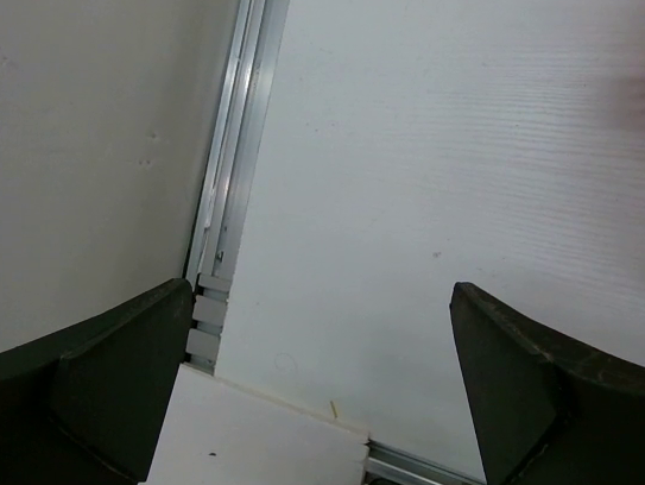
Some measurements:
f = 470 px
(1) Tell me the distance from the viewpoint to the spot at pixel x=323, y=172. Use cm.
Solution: About 35.0 cm.
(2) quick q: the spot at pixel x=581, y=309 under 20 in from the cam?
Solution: Yes.
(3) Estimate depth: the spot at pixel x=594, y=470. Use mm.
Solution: About 67 mm.
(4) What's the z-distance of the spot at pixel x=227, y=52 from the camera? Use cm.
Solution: About 43.6 cm.
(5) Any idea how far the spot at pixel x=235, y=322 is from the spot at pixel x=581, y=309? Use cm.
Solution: About 24.7 cm.
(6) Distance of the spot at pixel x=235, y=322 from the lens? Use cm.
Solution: About 37.6 cm.
